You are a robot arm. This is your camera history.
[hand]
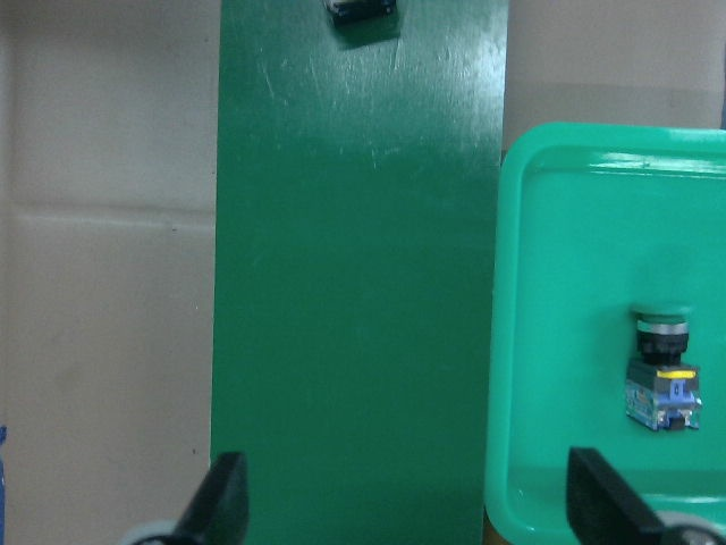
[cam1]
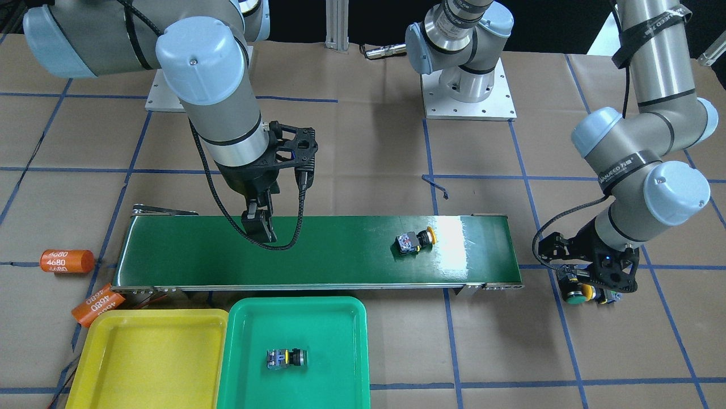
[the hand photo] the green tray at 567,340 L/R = right
